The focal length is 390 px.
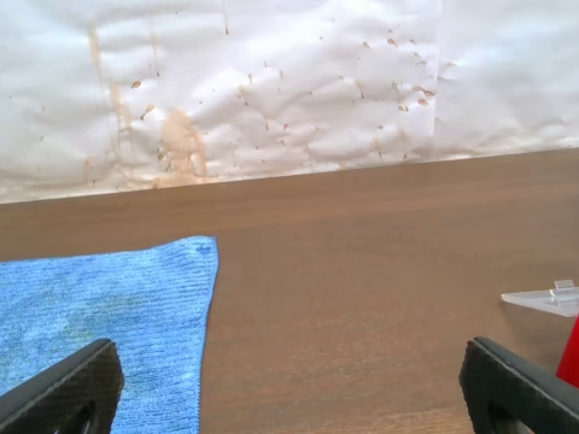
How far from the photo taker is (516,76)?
0.59 meters

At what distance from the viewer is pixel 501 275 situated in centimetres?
38.2

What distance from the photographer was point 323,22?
538 millimetres

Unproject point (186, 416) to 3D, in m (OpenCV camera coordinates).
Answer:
(-0.073, 0.141, 0.272)

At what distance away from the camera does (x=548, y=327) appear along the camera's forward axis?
322mm

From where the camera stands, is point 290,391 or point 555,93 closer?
point 290,391

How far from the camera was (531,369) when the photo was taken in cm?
7.6

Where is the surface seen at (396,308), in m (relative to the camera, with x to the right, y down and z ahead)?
(0.096, 0.082, 0.354)

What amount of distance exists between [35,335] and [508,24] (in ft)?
2.27

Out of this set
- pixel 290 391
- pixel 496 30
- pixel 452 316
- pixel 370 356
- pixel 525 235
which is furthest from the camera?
pixel 496 30

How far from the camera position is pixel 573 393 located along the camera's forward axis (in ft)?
0.22

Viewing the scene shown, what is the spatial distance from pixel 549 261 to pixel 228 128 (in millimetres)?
443

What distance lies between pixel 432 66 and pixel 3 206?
2.273 feet

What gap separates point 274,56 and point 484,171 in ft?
1.16

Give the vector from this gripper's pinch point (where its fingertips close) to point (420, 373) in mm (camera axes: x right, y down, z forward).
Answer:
(100, 81, 197)

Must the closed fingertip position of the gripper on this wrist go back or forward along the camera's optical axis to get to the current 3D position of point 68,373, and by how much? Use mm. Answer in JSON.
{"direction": "back", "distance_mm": 18}

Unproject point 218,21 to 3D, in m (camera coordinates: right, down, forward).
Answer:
(-0.097, -0.267, 0.530)

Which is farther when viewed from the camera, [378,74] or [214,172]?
[214,172]

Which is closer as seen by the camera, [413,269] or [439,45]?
[413,269]

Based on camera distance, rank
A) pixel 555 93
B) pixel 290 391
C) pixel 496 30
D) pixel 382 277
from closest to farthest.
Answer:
pixel 290 391, pixel 382 277, pixel 496 30, pixel 555 93

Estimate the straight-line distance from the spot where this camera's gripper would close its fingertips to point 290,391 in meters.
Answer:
0.21

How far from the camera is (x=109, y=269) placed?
1.413 feet

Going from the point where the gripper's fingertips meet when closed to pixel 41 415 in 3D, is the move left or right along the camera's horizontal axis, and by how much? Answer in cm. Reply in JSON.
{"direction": "left", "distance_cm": 4.4}

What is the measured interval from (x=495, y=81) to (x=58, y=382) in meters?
0.67

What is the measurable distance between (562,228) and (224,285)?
0.38 metres

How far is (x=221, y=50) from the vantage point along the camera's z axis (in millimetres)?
545

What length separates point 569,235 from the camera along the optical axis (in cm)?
43.1
